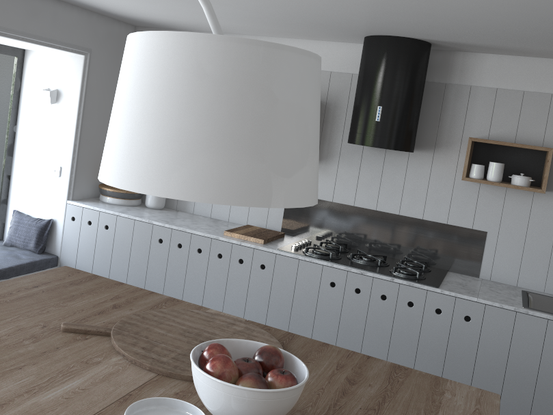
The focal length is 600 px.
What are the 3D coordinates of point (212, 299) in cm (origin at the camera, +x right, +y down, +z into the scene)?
(-42, 60, 402)

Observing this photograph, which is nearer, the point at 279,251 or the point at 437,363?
the point at 437,363

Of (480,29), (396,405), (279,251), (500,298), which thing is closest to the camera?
(396,405)

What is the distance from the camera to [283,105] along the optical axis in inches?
41.9

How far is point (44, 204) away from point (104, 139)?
68 cm

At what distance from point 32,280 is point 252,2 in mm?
1767

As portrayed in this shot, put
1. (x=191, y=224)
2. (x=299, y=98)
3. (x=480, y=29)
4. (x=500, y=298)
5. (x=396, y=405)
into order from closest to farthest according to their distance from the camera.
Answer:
(x=299, y=98), (x=396, y=405), (x=480, y=29), (x=500, y=298), (x=191, y=224)

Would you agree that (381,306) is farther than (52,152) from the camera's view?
No

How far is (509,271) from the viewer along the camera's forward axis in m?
3.90

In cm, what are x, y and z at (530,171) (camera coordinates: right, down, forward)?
(154, -22, 381)

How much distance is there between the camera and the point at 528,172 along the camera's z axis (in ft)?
12.5

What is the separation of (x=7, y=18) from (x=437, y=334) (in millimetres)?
3148

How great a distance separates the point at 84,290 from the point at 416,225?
235 centimetres

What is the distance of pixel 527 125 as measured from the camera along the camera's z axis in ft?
12.4

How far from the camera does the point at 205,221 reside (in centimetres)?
444

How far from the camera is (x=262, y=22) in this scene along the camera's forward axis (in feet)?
12.2

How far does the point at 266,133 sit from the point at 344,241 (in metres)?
3.26

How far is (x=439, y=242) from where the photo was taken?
4.03 meters

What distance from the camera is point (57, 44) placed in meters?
3.93

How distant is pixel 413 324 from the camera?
3.57 metres

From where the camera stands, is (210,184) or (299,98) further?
(299,98)

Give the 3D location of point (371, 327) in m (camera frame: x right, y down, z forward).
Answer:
(0.55, 0.69, 3.65)

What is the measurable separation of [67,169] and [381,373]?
306 centimetres
